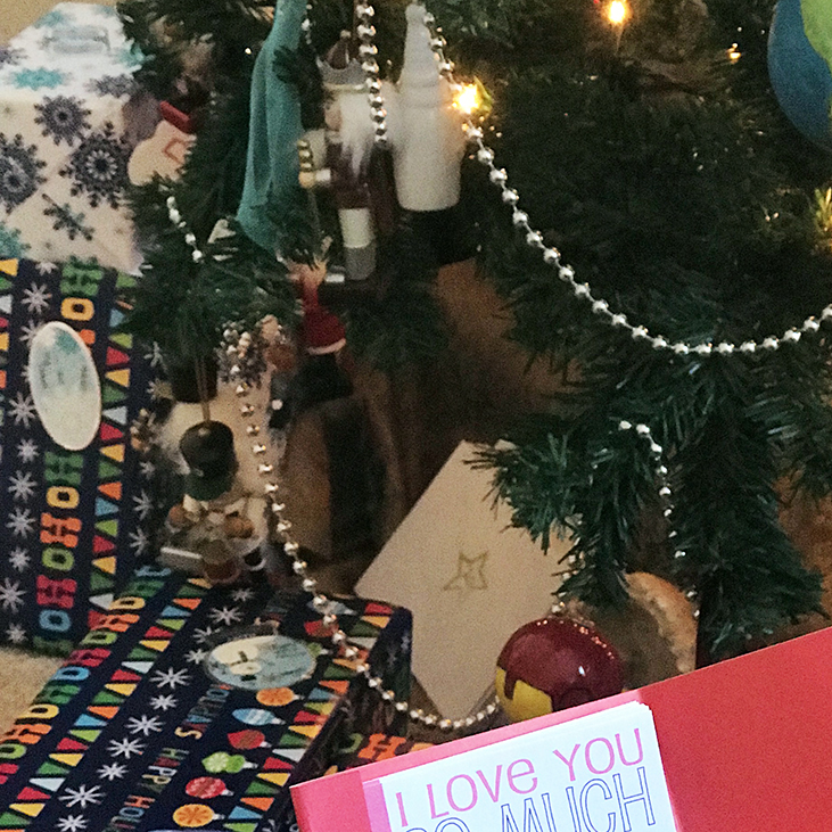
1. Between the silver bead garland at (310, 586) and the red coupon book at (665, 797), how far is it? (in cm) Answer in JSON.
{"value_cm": 43.8}
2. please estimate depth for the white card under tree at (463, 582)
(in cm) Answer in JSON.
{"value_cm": 114.8}
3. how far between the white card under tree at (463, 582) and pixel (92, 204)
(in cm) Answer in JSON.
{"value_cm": 27.2}
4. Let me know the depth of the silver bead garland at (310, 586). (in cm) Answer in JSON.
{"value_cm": 104.1}
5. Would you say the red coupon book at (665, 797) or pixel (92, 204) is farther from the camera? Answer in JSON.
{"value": "pixel (92, 204)"}
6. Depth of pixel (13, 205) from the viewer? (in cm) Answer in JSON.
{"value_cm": 110.8}
